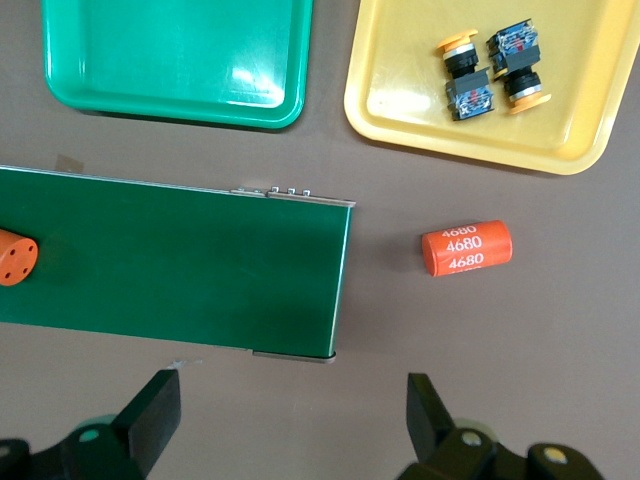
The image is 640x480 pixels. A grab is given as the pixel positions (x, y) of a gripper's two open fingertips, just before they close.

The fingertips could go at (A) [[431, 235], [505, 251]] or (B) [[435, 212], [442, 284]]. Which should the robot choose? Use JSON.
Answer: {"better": "B", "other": "finger_hits_object"}

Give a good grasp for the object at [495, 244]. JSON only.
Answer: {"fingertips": [[457, 215], [465, 272]]}

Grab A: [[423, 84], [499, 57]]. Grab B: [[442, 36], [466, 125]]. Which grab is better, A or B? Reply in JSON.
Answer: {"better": "B", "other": "blocked"}

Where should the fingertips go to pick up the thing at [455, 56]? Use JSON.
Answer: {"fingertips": [[444, 36], [477, 121]]}

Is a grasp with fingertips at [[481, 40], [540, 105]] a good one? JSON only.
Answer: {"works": true}

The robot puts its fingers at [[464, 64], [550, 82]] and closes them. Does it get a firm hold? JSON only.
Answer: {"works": false, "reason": "blocked"}

